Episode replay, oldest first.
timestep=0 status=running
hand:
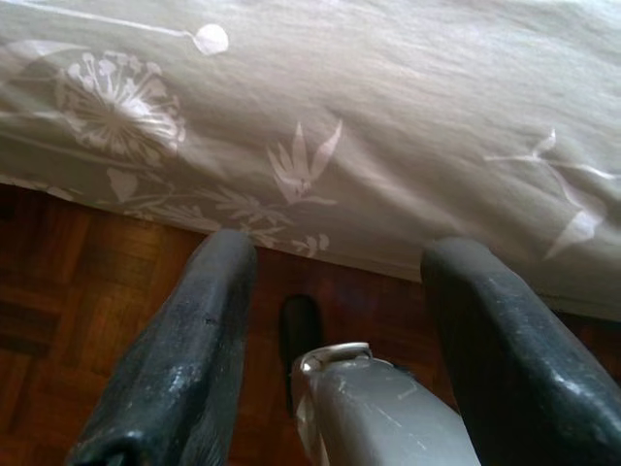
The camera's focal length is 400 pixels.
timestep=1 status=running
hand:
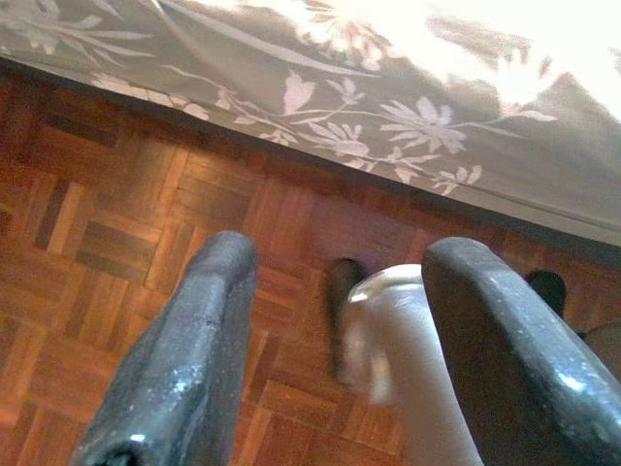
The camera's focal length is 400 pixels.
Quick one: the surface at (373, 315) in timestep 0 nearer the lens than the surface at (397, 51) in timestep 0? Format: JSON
{"answer": false}

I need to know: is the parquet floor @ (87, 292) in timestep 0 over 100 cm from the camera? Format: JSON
{"answer": false}

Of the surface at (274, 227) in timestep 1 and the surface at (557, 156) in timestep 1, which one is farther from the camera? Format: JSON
{"answer": "surface at (274, 227) in timestep 1"}

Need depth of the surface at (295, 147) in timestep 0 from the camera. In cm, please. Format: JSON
{"answer_cm": 26.4}

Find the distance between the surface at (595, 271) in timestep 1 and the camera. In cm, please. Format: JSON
{"answer_cm": 67.2}

